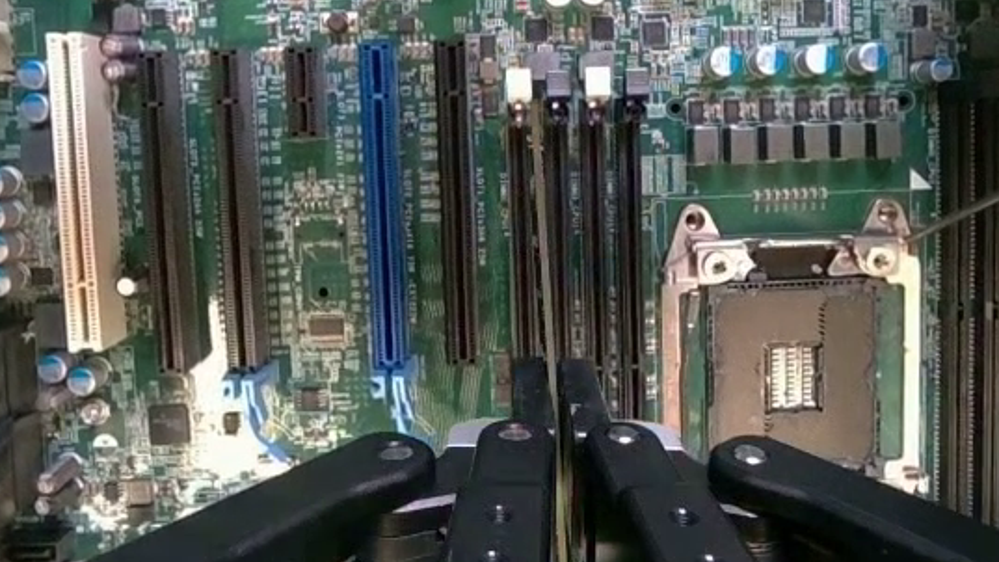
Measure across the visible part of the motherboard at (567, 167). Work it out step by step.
True size ≈ 26.9 cm
Opposite edges: (17, 195), (946, 148)
Size in the image = √((946 - 17)² + (195 - 148)²) = 930 px
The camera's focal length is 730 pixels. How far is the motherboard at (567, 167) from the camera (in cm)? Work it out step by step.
Depth = focal length · true size / size in the image = 730 · 26.9 / 930 = 21.1 cm
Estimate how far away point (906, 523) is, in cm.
8.4
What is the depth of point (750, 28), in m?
0.208
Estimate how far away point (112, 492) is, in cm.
21.4
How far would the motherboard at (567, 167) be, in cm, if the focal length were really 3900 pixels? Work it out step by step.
Depth = focal length · true size / size in the image = 3900 · 26.9 / 930 = 112.8 cm
